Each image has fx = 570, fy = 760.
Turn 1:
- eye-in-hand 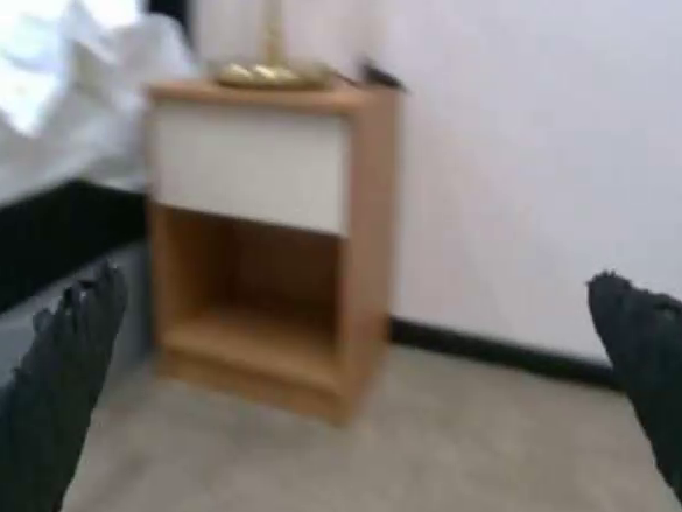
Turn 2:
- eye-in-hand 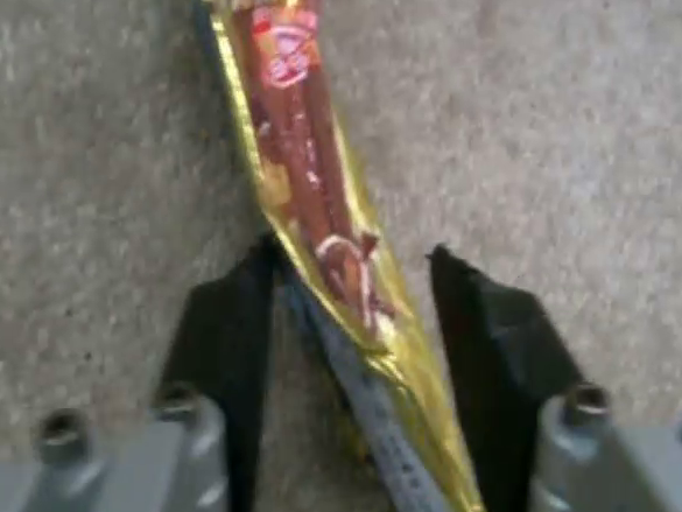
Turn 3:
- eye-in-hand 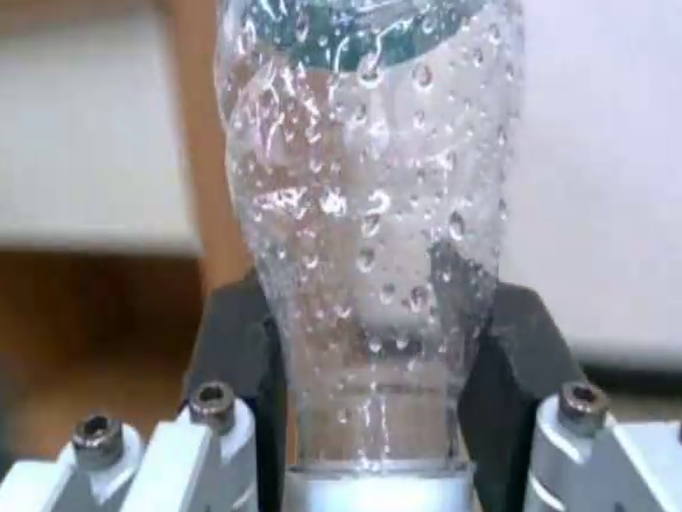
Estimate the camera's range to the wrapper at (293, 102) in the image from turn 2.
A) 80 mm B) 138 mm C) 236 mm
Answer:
B) 138 mm
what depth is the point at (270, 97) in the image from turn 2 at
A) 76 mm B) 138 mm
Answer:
B) 138 mm
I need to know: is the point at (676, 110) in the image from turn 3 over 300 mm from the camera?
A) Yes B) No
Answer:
A) Yes
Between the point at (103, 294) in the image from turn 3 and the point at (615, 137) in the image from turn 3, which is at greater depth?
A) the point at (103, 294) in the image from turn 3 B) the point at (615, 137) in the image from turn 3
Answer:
A) the point at (103, 294) in the image from turn 3
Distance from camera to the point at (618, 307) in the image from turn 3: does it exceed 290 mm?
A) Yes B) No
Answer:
A) Yes
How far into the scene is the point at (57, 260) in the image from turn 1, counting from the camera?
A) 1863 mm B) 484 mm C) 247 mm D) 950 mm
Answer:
D) 950 mm
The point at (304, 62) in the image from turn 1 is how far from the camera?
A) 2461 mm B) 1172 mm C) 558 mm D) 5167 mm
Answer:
B) 1172 mm
